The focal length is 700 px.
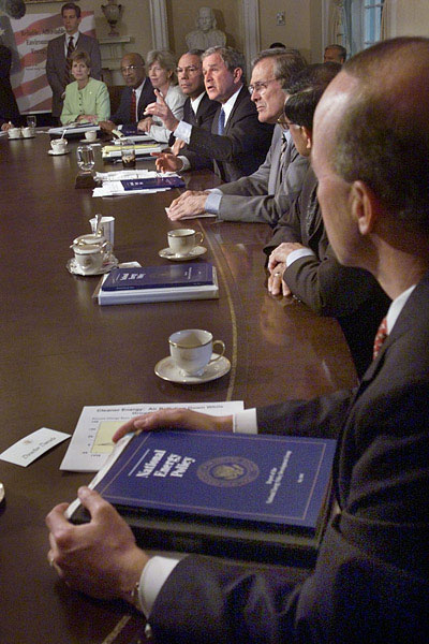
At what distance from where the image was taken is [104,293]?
1.84 metres

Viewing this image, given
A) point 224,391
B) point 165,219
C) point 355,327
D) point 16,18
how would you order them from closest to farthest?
point 224,391
point 355,327
point 165,219
point 16,18

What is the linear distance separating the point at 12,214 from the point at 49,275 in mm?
954

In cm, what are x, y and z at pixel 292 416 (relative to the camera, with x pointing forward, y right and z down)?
(116, 13, 16)

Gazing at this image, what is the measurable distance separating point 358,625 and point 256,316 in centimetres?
102

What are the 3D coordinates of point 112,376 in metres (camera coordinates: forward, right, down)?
(1.44, -0.21, 0.11)

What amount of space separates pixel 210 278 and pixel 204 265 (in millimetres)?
135

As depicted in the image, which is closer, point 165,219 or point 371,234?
point 371,234

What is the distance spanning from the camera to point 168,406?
130 centimetres

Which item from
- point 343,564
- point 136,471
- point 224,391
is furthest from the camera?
point 224,391

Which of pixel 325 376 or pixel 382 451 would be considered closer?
pixel 382 451

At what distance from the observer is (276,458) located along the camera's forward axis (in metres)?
1.00

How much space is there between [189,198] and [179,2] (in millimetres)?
7220

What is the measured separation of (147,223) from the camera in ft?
8.81

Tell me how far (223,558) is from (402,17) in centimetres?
587

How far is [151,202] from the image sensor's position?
3088 millimetres

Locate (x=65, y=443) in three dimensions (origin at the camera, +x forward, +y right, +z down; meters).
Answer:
(1.20, -0.25, 0.21)

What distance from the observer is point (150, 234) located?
2523mm

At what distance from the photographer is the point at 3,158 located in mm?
4738

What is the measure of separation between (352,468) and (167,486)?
0.26m

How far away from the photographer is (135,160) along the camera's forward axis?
14.1 feet

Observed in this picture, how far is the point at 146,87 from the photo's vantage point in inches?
259
